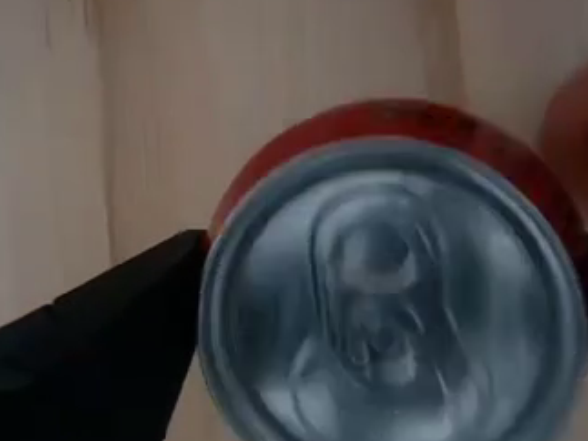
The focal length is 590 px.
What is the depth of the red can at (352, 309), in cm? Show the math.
True size ≈ 5.7 cm
Edge pixels: (199, 309), (585, 309)
Apparent size = 585 - 199 = 386 px
Depth = focal length * true size / apparent size = 590 * 5.7 / 386 = 8.7 cm
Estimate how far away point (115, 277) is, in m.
0.084
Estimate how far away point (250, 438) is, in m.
0.090
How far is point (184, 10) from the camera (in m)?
0.226
